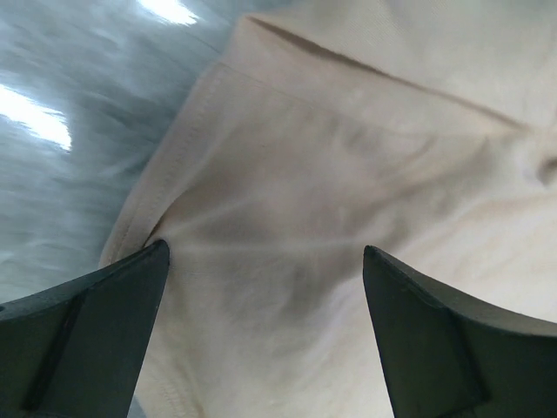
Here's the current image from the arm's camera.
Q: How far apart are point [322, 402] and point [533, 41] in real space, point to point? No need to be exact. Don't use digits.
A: twenty-three centimetres
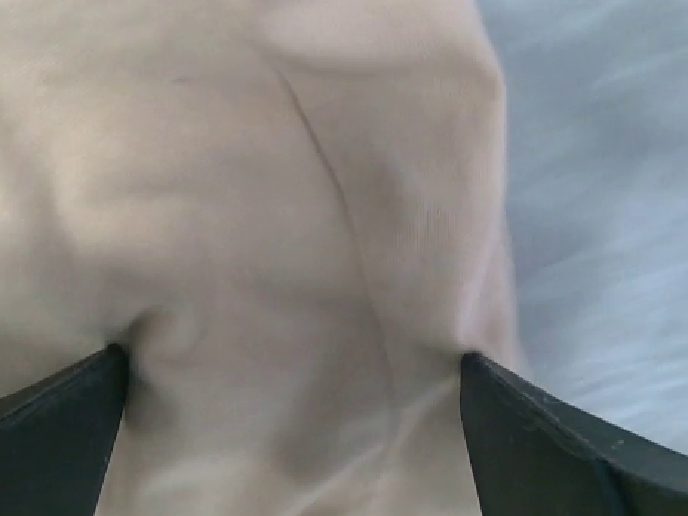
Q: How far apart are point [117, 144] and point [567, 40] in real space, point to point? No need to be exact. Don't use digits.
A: eleven centimetres
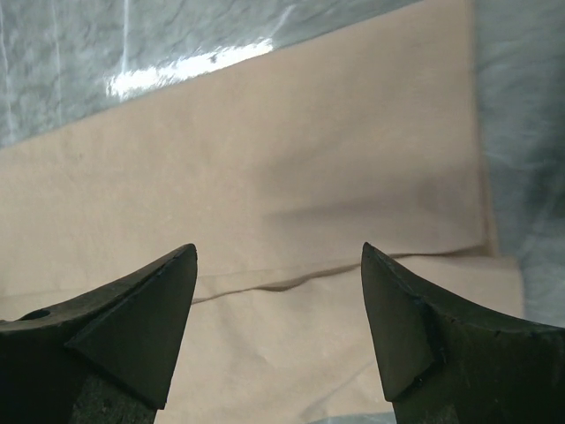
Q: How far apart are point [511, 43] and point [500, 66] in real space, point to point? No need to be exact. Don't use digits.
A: one centimetre
